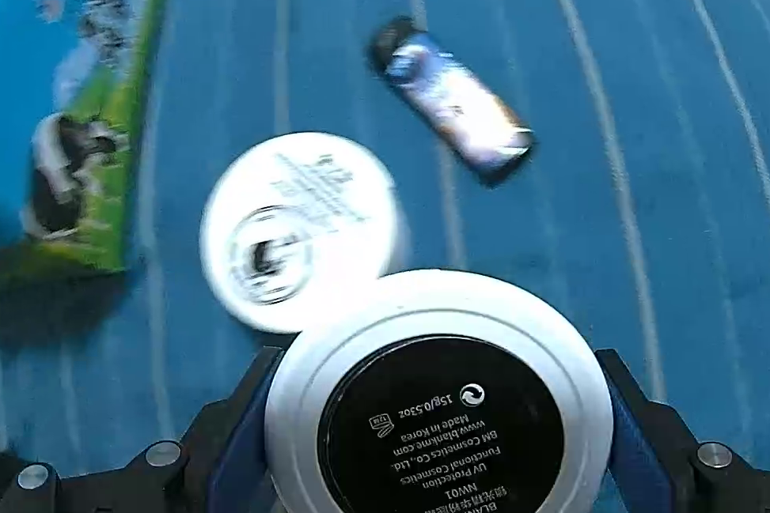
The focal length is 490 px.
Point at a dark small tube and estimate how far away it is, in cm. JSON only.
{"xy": [451, 103], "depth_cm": 18.6}
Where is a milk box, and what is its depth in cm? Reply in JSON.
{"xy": [38, 62], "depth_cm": 13.1}
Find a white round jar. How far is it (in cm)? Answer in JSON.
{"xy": [299, 229], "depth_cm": 15.3}
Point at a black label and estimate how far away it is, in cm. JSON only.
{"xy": [438, 430], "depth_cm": 8.9}
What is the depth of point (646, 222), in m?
0.177
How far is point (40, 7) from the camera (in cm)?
12.8
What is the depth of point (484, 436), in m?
0.089
